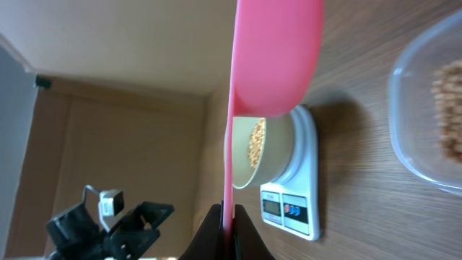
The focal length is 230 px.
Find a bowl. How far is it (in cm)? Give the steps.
Position in the image: (434, 50)
Opposite edges: (425, 32), (425, 179)
Size in pixels = 179 − 32 = 147 px
Actual size ≈ 10.5 cm
Depth = focal length × actual size ÷ size in pixels = 230 × 10.5 ÷ 147 = 16.4 cm
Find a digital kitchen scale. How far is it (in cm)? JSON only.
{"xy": [289, 193], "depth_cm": 38.0}
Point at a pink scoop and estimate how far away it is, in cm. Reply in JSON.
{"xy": [278, 26], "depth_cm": 9.7}
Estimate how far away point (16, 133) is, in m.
1.08
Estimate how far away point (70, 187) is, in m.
1.04
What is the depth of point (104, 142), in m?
1.09
